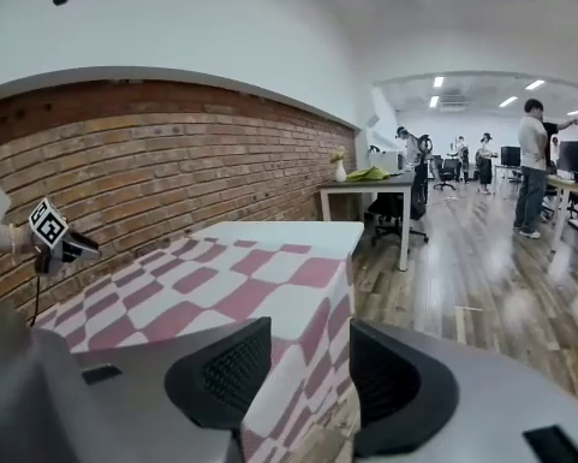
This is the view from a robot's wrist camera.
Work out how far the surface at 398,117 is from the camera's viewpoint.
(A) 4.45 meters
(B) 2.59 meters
(A) 4.45 meters
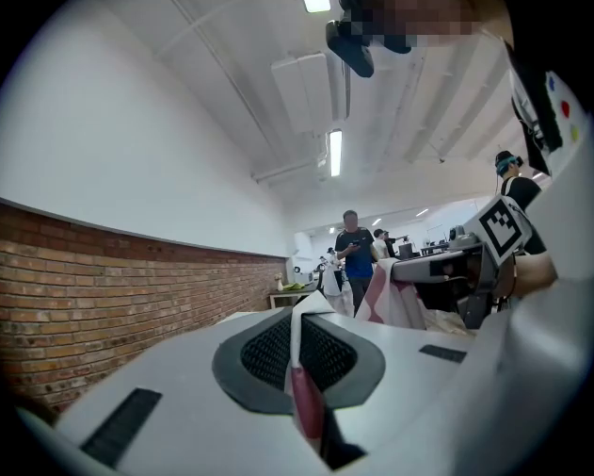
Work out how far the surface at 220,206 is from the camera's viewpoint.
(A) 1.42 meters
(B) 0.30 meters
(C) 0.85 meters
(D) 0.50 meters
(A) 1.42 meters
